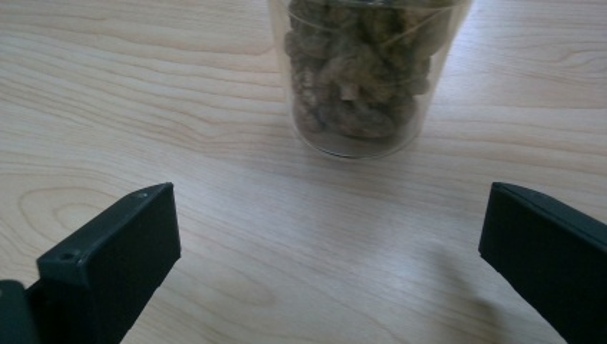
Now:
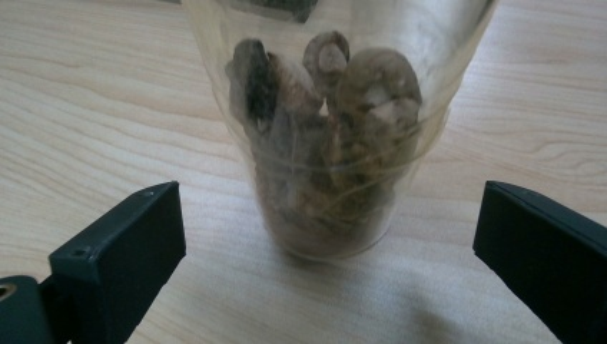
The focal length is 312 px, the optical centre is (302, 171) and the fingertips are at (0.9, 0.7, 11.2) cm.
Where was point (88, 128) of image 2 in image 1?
[119, 68]
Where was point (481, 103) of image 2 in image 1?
[502, 24]
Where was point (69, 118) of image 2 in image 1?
[100, 61]
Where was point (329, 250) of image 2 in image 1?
[364, 152]
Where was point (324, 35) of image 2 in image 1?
out of view
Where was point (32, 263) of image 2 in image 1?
[78, 179]
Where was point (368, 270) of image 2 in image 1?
[403, 167]
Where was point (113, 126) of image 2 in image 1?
[143, 66]
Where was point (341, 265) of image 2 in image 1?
[376, 165]
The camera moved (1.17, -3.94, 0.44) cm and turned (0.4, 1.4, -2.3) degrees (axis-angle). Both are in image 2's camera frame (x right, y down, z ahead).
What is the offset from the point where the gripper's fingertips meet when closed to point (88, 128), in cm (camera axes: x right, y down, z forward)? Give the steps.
In image 1: (119, 68)
Lens distortion: small
Without the rotation = (119, 68) rotated by (-0.4, -1.4, 2.3) degrees = (113, 61)
Parallax in y = 61 - 128 = -67 px
Pixels from centre = 61 - 171 = -110 px
Depth = (focal length · move down - pixels from centre · move ahead) / parallax = (312 · (-3.94) - (-110) · 0.44) / (-67) = (-1229.28 - (-48.4)) / (-67) = -1180.88 / (-67) = 17.6 cm
Right of the camera = (x - centre x) · depth / focal length = (88 - 302) · 17.6 / 312 = -12.1 cm
Down from the camera = (y - centre y) · depth / focal length = (128 - 171) · 17.6 / 312 = -2.4 cm
Offset = (right, down, depth) - fingertips = (-12.1, -2.4, 17.6) - (0.9, 0.7, 11.2) = (-13.0, -3.1, 6.4) cm
Between the fingers? no
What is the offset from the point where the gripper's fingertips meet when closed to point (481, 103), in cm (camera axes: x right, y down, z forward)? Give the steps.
In image 1: (502, 24)
Lens distortion: small
Without the rotation = (502, 24) rotated by (-0.4, -1.4, 2.3) degrees = (496, 37)
Parallax in y = 37 - 103 = -66 px
Pixels from centre = 37 - 171 = -134 px
Depth = (focal length · move down - pixels from centre · move ahead) / parallax = (312 · (-3.94) - (-134) · 0.44) / (-66) = (-1229.28 - (-58.96)) / (-66) = -1170.32 / (-66) = 17.7 cm
Right of the camera = (x - centre x) · depth / focal length = (481 - 302) · 17.7 / 312 = 10.2 cm
Down from the camera = (y - centre y) · depth / focal length = (103 - 171) · 17.7 / 312 = -3.9 cm
Offset = (right, down, depth) - fingertips = (10.2, -3.9, 17.7) - (0.9, 0.7, 11.2) = (9.3, -4.6, 6.5) cm
Between the fingers? no
